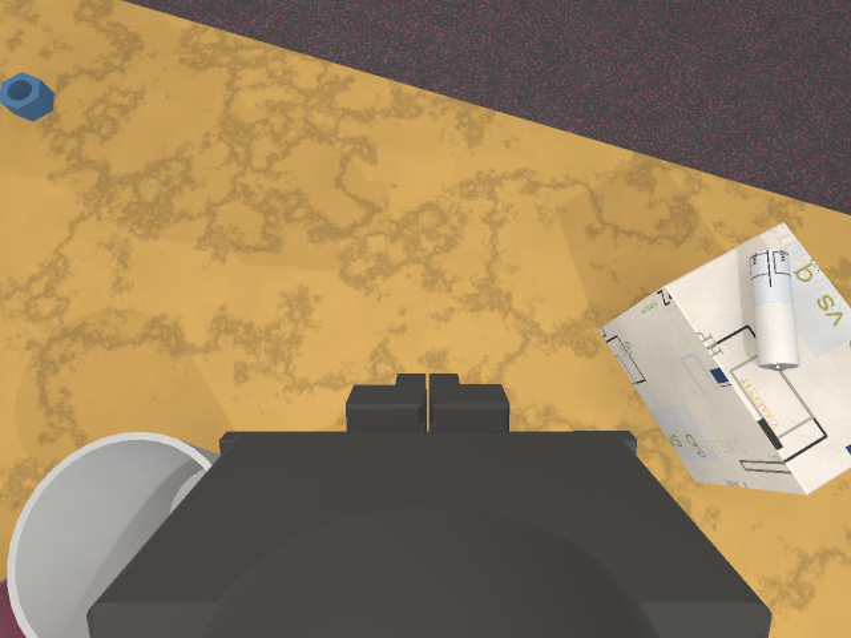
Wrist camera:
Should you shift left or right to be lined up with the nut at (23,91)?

Left

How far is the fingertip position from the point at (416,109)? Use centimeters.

Approximately 24.5 centimeters

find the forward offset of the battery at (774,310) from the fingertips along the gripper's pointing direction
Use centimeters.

Approximately 3.8 centimeters

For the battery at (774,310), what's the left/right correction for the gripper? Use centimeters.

Right: 14.4 centimeters

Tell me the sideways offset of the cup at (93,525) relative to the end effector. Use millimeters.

Left: 149 millimeters

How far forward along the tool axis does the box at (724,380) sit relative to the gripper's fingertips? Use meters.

Approximately 0.041 meters

